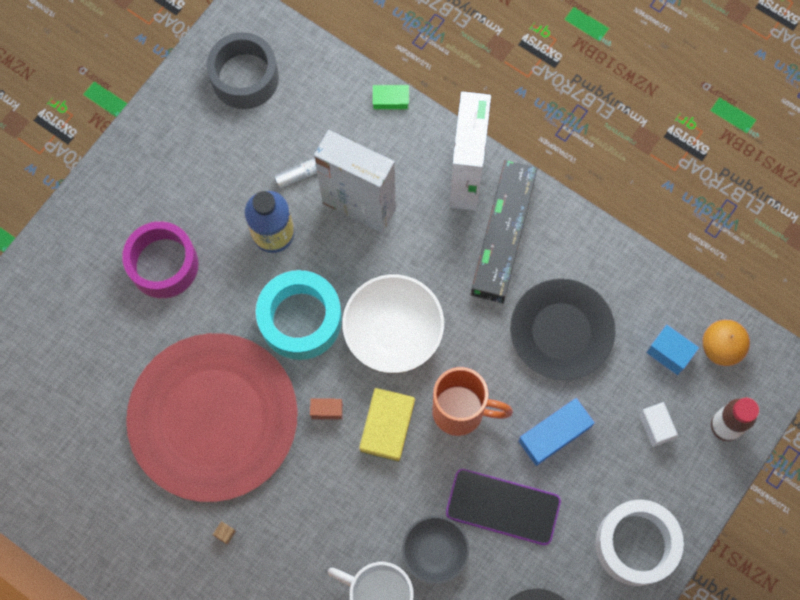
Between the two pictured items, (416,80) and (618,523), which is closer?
(618,523)

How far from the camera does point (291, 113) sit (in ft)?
6.262

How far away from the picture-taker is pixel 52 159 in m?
2.541

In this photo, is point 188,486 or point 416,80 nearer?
point 188,486

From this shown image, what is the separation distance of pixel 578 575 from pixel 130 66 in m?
1.415

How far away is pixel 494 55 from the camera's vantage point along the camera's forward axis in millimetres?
2594

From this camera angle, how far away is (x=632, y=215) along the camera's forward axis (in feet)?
8.204

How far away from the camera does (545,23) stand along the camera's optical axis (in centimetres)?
261.3

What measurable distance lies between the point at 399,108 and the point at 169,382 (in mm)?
510

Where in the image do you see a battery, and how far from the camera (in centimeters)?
[295, 173], 186.1 centimeters

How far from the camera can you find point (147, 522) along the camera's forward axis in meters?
1.748

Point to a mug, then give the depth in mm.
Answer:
[463,402], 1786 mm

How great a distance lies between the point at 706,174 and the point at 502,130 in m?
0.398

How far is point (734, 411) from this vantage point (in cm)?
167.3

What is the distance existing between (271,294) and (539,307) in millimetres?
367

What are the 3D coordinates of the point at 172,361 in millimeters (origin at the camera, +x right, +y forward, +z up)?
(-309, 1796, -84)

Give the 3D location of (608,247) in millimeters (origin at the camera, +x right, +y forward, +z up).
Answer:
(292, 1849, 73)

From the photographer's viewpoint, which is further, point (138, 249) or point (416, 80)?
point (416, 80)

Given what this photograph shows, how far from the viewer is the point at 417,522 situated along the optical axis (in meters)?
1.722
